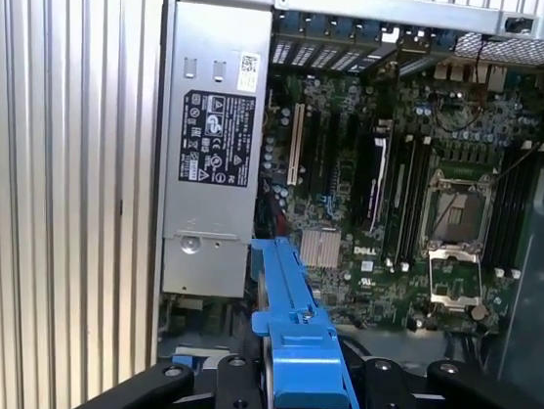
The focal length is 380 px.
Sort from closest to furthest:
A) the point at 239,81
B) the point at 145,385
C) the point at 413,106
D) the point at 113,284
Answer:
the point at 145,385 → the point at 239,81 → the point at 413,106 → the point at 113,284

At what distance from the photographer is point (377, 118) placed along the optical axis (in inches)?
14.67

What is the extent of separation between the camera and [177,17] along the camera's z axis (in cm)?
25.8

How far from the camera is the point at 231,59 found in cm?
26.5

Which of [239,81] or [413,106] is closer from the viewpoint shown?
[239,81]

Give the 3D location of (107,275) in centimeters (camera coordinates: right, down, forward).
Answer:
(-19.9, 8.6, 45.4)

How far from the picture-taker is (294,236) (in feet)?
1.432

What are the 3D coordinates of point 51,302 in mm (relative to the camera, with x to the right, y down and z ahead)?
(-270, 120, 452)

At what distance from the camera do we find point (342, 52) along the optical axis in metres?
0.336

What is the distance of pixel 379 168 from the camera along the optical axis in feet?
1.185

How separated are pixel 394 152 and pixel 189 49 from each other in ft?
0.852

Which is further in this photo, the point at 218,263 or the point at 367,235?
the point at 367,235

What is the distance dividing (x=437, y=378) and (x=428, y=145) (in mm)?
367

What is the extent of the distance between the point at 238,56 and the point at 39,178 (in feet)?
0.998

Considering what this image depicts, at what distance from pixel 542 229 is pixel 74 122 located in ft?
1.784

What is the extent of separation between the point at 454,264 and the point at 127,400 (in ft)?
1.479

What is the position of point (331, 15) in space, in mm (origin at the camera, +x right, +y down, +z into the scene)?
(40, -129, 265)

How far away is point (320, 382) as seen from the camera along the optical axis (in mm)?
90

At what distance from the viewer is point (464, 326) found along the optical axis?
473 mm

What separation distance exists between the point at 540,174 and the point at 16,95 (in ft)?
1.973

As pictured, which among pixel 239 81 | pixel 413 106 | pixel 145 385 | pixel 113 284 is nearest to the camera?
pixel 145 385

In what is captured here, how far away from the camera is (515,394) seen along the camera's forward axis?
89 mm
